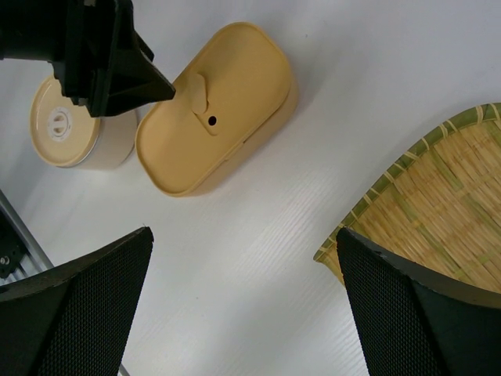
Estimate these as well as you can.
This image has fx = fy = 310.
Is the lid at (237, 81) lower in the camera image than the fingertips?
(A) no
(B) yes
(A)
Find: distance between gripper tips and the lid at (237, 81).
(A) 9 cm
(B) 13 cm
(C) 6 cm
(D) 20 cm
(D)
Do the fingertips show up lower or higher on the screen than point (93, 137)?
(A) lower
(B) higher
(A)
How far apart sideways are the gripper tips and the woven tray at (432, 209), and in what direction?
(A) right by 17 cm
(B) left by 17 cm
(A)
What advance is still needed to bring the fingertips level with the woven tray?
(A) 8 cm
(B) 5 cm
(A)
